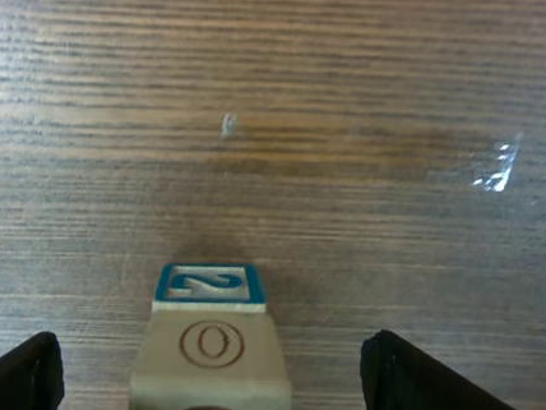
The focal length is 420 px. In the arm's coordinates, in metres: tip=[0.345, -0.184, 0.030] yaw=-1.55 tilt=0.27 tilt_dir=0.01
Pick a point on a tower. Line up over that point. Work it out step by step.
Tower: pixel (211, 373)
Spot straight below the gripper: (214, 354)
Gap right in the picture ~ -0.001 m
Gap up in the picture ~ 0.006 m (as if seen from straight overhead; perspective puts the point's pixel below the landing spot)
Picture right, in the arm's axes = (cos(yaw), sin(yaw)) = (cos(-1.55), sin(-1.55)) = (0.021, -1.000)
Picture up, in the arm's axes = (-sin(yaw), cos(yaw)) = (1.000, 0.021)
Move = gap right * picture right + gap up * picture up = -0.001 * (0.021, -1.000) + 0.006 * (1.000, 0.021) = (0.006, 0.001) m
New position = tip + move = (0.345, -0.184) + (0.006, 0.001) = (0.351, -0.183) m
Distance to move = sqrt(0.006**2 + 0.001**2) = 0.006 m
Lined up to begin with (within 0.02 m)? 0.006 < 0.02, so yes
